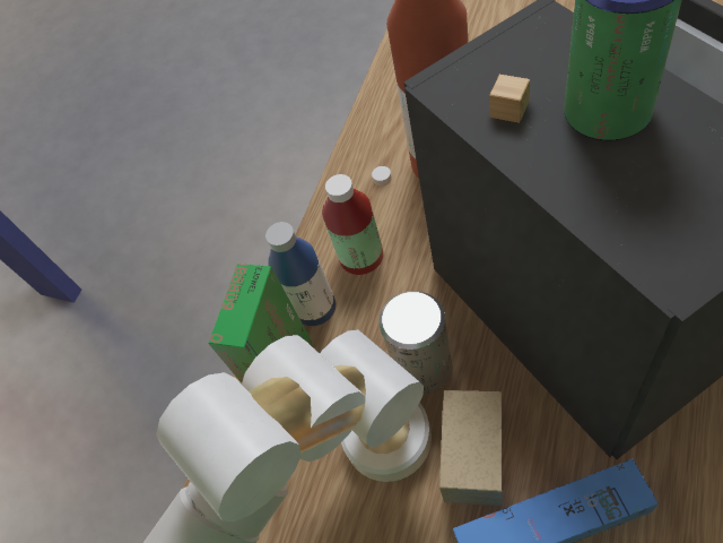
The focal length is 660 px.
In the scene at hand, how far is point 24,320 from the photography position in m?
1.871

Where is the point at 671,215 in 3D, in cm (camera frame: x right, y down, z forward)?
(21.7, -3.9, 46.4)

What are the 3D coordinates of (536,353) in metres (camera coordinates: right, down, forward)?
(0.179, 0.084, 0.682)

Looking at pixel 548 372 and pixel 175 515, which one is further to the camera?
pixel 548 372

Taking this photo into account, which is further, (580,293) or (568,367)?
(568,367)

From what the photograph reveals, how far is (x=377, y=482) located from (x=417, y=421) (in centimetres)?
7.8

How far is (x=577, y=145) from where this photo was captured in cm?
51.2

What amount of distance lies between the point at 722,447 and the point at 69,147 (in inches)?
84.70

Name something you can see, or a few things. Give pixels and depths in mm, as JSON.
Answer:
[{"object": "block", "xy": [510, 97], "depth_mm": 518}, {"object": "cap", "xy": [381, 175], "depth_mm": 907}, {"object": "bottle", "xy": [299, 275], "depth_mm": 722}, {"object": "box", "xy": [471, 447], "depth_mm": 643}]

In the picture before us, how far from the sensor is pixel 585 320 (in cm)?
53.5

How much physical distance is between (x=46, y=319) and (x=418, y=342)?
1.537 metres

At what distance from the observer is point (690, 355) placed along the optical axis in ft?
1.694

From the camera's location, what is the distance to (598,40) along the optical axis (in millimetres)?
437

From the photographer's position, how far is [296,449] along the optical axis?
1.569ft

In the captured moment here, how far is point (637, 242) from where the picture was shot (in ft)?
1.502

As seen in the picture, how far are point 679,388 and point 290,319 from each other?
389mm

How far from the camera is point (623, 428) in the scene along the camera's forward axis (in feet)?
1.965

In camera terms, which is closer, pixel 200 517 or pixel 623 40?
pixel 623 40
